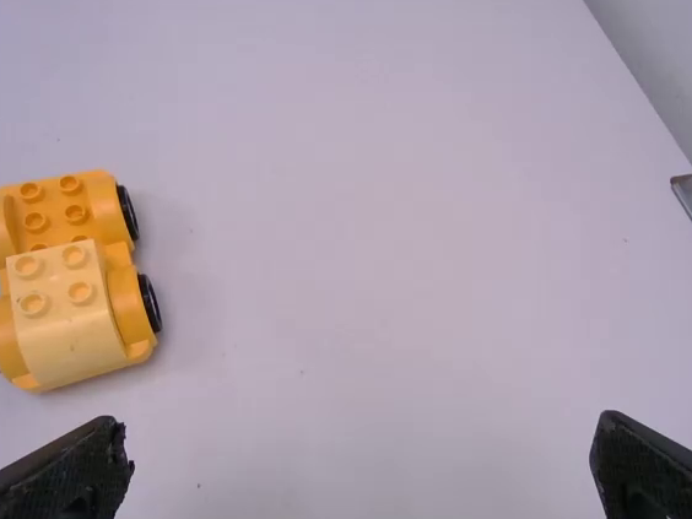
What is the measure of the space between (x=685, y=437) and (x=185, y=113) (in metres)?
0.322

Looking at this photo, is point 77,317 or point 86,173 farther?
point 86,173

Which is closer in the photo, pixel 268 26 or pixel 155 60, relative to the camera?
pixel 155 60

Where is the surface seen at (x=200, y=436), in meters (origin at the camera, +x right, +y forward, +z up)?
(-0.062, 0.204, -0.075)

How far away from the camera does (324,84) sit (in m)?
0.305

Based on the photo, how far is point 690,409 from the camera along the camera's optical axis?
0.825 feet

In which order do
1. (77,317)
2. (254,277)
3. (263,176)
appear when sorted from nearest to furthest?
(77,317) < (254,277) < (263,176)

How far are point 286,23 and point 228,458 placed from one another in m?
0.270

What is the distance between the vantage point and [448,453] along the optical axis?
0.717 feet

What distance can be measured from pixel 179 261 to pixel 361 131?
0.436 ft

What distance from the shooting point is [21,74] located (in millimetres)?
268

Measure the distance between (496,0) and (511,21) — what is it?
24 millimetres

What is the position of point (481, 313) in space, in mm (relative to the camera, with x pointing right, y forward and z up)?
(72, 254, -29)

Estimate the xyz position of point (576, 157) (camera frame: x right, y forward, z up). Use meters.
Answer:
(0.154, 0.318, 0.068)

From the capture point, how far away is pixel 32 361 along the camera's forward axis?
17.6cm

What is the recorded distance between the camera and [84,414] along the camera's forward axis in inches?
7.86

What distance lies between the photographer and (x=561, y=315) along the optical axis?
0.859 ft

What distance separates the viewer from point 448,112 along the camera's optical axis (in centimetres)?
31.5

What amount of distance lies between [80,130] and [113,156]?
0.024 meters

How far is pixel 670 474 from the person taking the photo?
70 millimetres

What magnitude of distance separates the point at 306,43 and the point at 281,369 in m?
0.216

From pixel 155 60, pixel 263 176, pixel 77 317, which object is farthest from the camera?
pixel 155 60

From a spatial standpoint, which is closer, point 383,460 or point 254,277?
point 383,460
